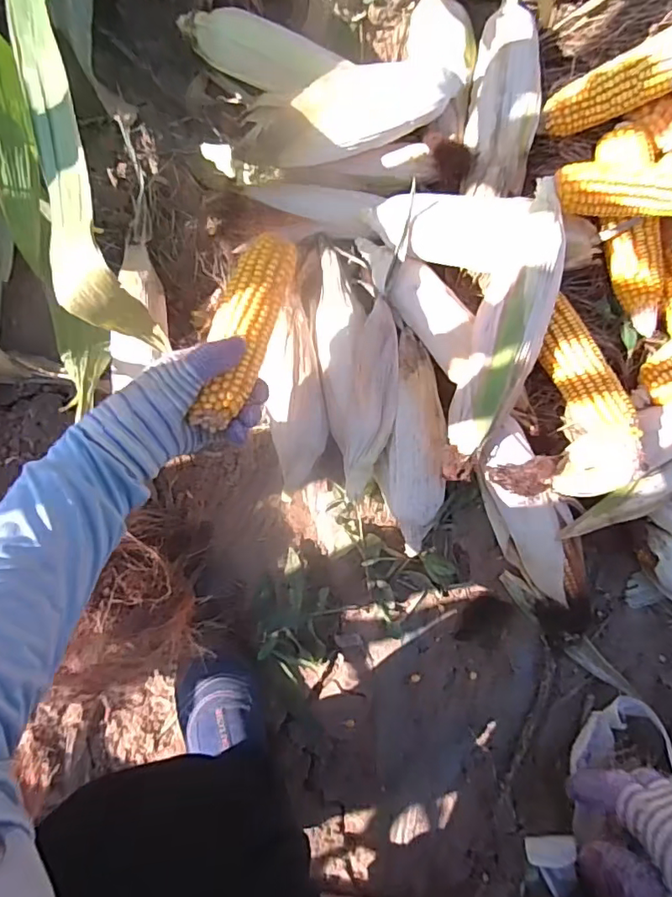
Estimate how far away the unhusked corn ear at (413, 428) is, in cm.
56.5
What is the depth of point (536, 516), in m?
0.511
